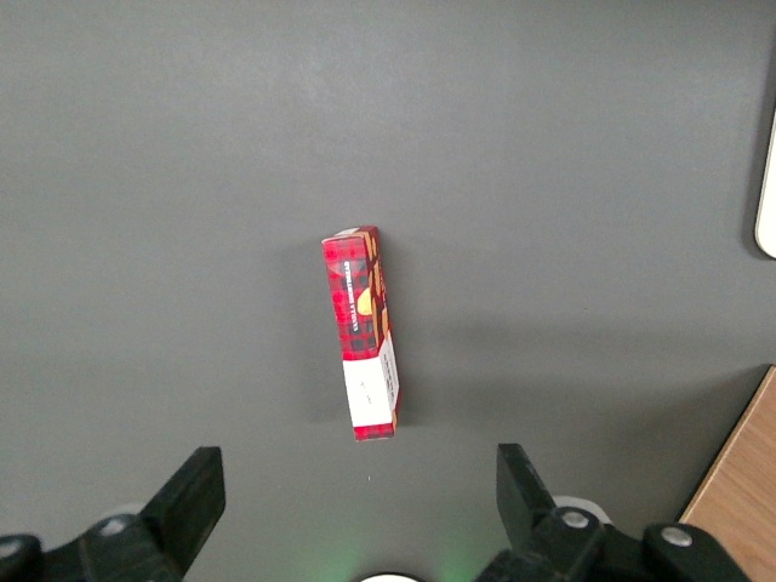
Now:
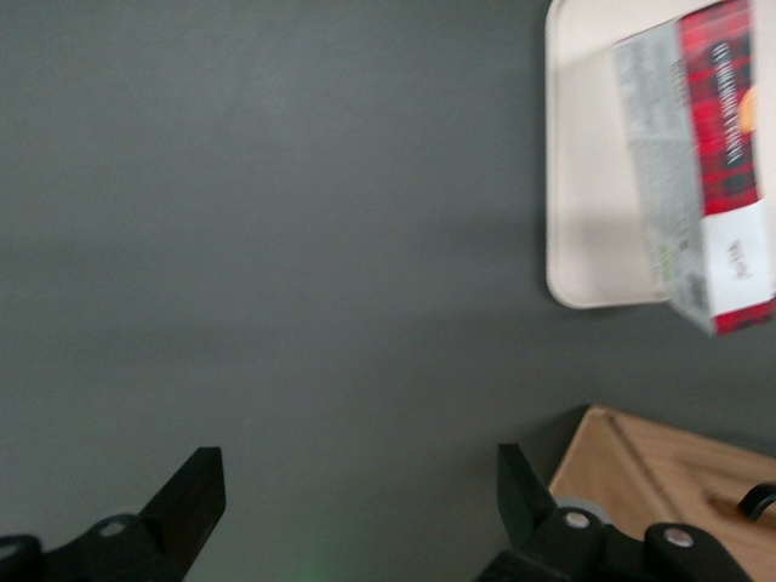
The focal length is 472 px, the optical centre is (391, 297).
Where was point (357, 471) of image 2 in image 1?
[555, 415]
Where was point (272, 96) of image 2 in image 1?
[552, 80]
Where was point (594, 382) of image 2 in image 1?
out of view
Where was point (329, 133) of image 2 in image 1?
[592, 114]
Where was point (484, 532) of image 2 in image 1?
[660, 485]
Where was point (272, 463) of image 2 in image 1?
[479, 404]
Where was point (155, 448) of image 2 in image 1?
hidden
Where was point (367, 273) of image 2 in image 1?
[601, 232]
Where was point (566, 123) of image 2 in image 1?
out of view
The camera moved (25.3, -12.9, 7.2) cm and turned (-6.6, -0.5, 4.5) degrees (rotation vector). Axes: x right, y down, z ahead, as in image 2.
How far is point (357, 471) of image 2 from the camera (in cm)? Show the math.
Same point in image 1: (555, 415)
Lens distortion: small
Corrected for the turn = (555, 415) rotated by (6.6, 0.5, -4.5) degrees = (563, 346)
Disparity in x = 563 - 357 = 206 px
Pixels from centre = 563 - 391 = 172 px
Depth = (focal length * move right - pixels from centre * move ahead) / disparity = (472 * 25.3 - 172 * 7.2) / 206 = (11941.6 - 1238.4) / 206 = 10703.2 / 206 = 52.0 cm
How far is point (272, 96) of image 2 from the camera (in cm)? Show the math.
Same point in image 1: (552, 80)
Lens distortion: small
Corrected for the turn = (552, 80) rotated by (6.6, 0.5, -4.5) degrees = (546, -4)
Disparity in x = 546 - 272 = 274 px
Pixels from centre = 546 - 391 = 155 px
Depth = (focal length * move right - pixels from centre * move ahead) / disparity = (472 * 25.3 - 155 * 7.2) / 274 = (11941.6 - 1116) / 274 = 10825.6 / 274 = 39.5 cm
